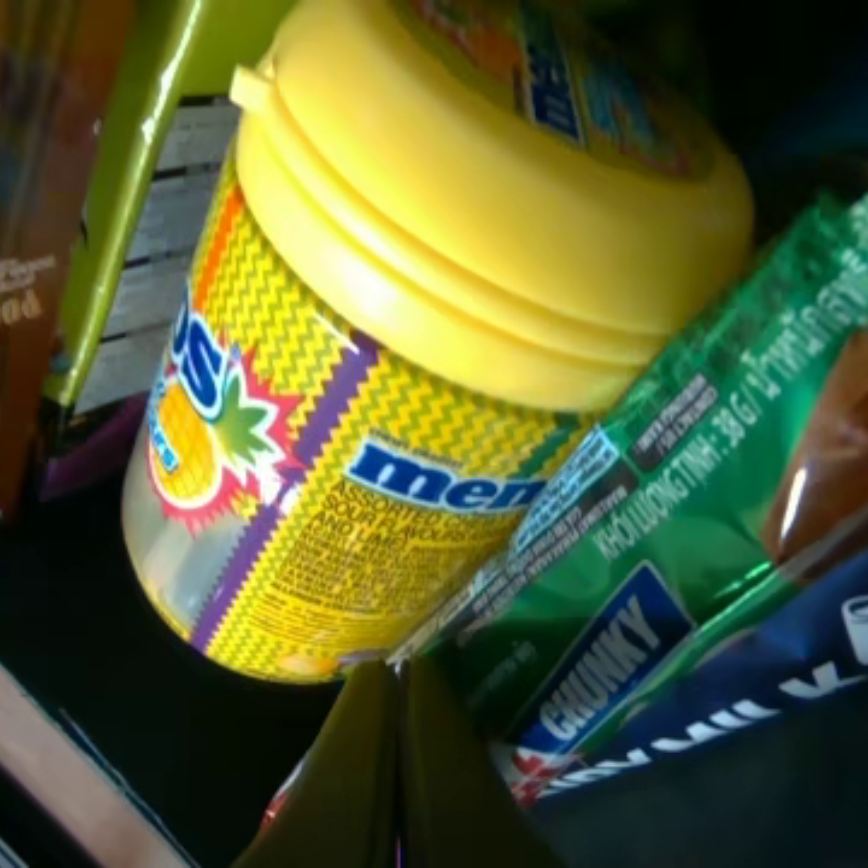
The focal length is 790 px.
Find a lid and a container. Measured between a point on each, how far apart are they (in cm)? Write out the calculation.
Lid: at (517, 237), depth ≈ 6.9 cm
Container: at (468, 244), depth ≈ 6.9 cm
Offset across the image ≈ 0.4 cm
Depth offset = 6.9 - 6.9 = 0.0 cm
Distance = √(offset across the image² + depth offset²) = √(0.4² + 0.0²) = 0.4 cm
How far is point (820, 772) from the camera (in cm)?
8.6
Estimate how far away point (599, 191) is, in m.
0.070
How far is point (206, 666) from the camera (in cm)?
16.0
